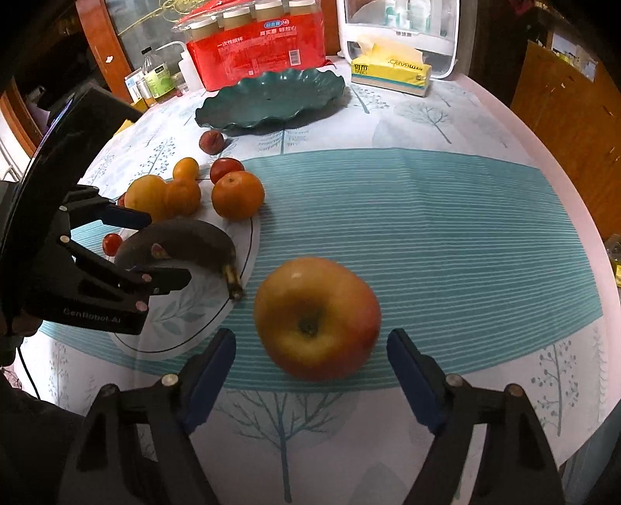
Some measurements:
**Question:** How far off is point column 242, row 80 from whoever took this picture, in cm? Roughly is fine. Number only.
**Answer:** 35

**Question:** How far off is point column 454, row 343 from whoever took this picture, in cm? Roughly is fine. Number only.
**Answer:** 14

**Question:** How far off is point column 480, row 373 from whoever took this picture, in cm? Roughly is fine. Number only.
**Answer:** 12

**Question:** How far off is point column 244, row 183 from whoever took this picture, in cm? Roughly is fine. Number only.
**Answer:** 18

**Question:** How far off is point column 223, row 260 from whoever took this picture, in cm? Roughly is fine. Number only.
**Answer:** 17

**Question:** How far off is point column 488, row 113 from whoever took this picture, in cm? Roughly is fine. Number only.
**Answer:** 28

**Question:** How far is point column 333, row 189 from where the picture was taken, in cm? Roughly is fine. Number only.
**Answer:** 21

